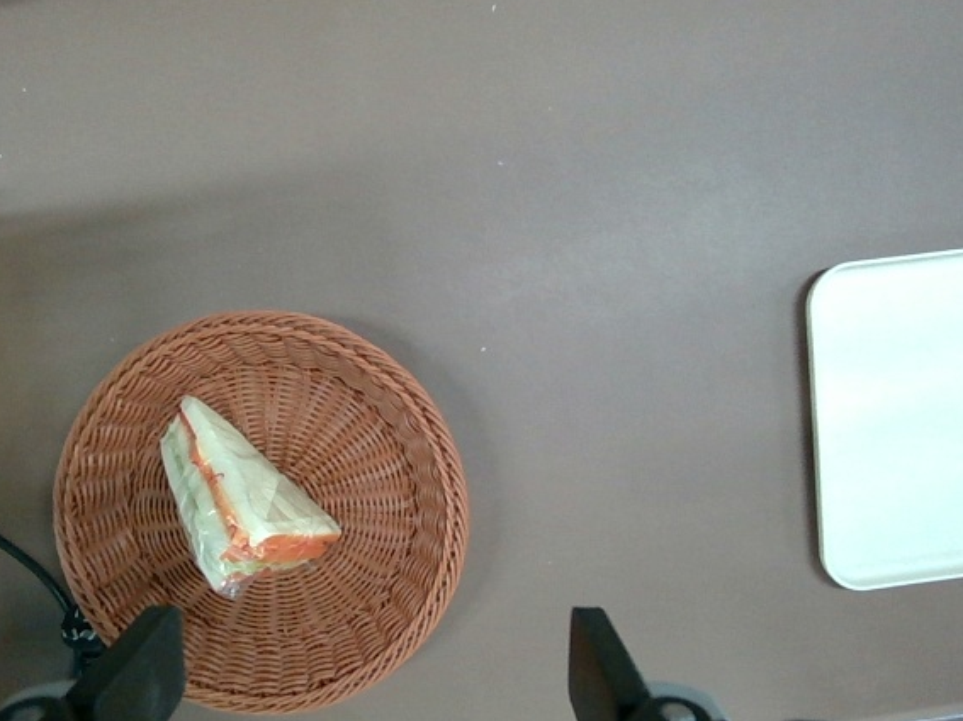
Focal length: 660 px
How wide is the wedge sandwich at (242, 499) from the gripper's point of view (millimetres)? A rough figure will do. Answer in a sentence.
For the wedge sandwich at (242, 499), the width is 74 mm.
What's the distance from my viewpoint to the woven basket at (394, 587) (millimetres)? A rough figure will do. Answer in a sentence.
The woven basket at (394, 587) appears at a camera distance of 507 mm.
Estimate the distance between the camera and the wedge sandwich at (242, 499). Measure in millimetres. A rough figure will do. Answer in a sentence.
Along the camera's viewing axis, the wedge sandwich at (242, 499) is 406 mm out.
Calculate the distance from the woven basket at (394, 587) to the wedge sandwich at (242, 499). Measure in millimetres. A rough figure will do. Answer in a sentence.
The segment joining the woven basket at (394, 587) and the wedge sandwich at (242, 499) has a length of 157 mm.
